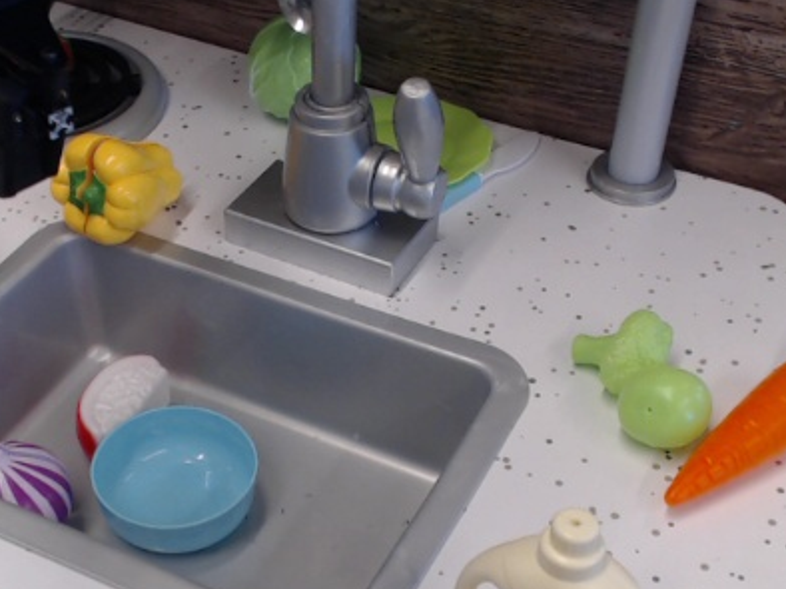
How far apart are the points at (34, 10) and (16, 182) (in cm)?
6.1
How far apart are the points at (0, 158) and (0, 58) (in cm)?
3.5
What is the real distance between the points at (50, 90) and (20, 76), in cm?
1.2
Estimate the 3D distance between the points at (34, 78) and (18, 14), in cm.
2.4
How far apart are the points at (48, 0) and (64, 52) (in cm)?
3.1
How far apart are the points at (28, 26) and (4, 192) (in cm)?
6.5
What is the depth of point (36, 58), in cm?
40.6
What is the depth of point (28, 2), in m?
0.424
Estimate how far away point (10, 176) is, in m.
0.443
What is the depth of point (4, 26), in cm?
41.4
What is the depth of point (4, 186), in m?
0.452
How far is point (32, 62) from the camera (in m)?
0.406
